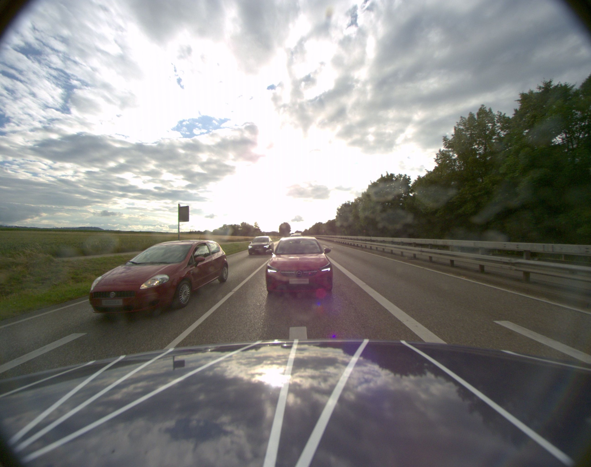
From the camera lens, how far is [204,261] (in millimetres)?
6722

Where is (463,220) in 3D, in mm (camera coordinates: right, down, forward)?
(18565, -1718, 23029)

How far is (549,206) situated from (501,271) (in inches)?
647

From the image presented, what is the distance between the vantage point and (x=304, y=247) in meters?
6.40

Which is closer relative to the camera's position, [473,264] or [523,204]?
[473,264]

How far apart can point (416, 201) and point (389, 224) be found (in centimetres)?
1183

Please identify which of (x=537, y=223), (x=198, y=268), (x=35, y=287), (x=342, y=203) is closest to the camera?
(x=198, y=268)

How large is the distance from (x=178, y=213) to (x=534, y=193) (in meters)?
23.3

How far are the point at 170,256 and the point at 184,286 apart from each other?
1.78 metres

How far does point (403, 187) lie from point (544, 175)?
26.6 metres

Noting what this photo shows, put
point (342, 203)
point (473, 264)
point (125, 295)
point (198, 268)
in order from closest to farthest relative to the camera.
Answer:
point (125, 295) < point (198, 268) < point (473, 264) < point (342, 203)

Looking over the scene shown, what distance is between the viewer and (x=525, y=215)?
52.8 ft

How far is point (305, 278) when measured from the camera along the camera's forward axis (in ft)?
15.5

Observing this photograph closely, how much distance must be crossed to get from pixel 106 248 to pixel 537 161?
30422 millimetres

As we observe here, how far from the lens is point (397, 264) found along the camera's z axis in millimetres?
10307

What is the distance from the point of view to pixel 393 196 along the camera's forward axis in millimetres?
38499

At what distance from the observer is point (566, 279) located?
4428 mm

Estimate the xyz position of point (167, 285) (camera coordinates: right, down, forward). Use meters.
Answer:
(-2.60, 0.99, 4.17)

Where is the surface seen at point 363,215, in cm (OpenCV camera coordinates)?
(1452, -439, 4508)

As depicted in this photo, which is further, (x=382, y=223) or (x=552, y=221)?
(x=382, y=223)

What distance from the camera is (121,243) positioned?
1823 centimetres

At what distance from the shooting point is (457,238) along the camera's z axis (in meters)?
24.7

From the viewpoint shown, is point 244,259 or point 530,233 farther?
point 530,233
